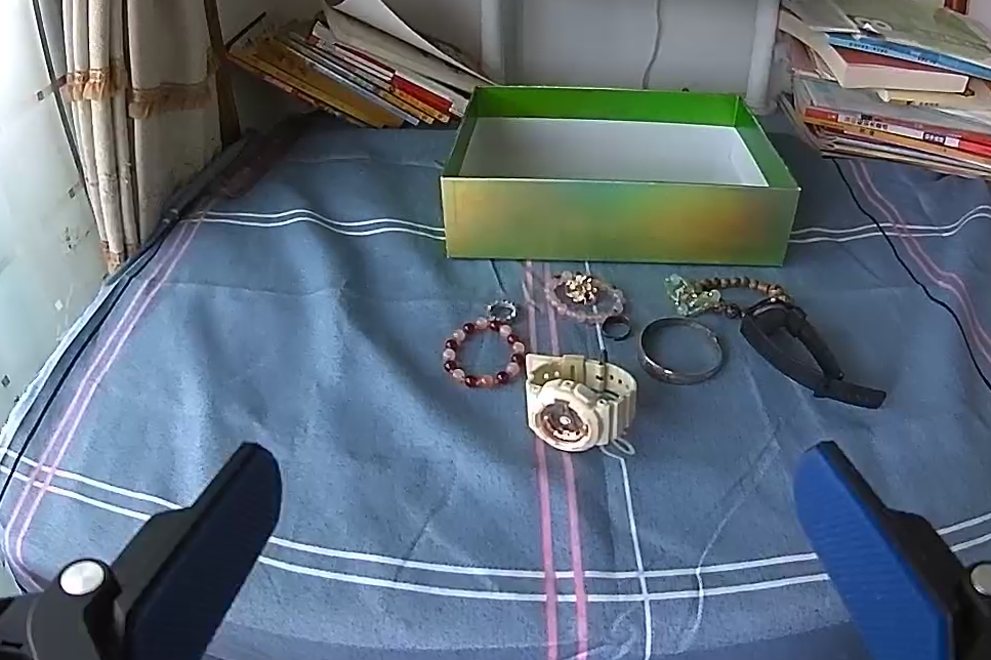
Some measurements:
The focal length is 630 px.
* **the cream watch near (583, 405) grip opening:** 60 mm
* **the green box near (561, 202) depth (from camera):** 464 mm
